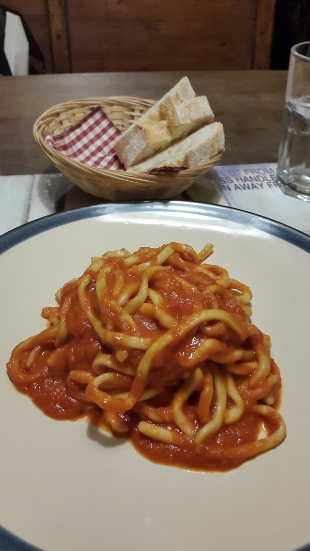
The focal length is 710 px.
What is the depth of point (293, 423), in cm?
52.8
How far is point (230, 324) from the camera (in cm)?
54.6
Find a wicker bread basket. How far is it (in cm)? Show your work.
Pixel: (111, 177)
Opposite edges: (40, 116), (182, 190)
Span in the image = √((182 − 40)² + (190 − 116)²) = 160 px
Real span ≈ 16.5 cm
Distance from the camera = focal length × real span / span in the image = 710 × 16.5 / 160 = 73.2 cm
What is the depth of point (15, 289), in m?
0.606
